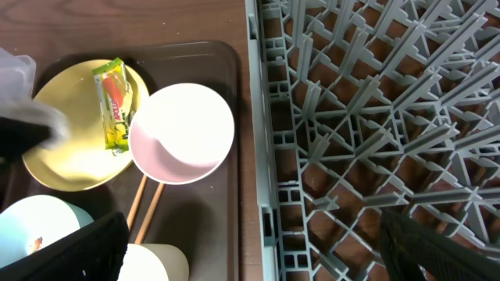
Range to the snack wrapper? Measure in m. Round it. Leave out the unit. -> 0.34
Does the snack wrapper measure wider than 0.09 m across? -> no
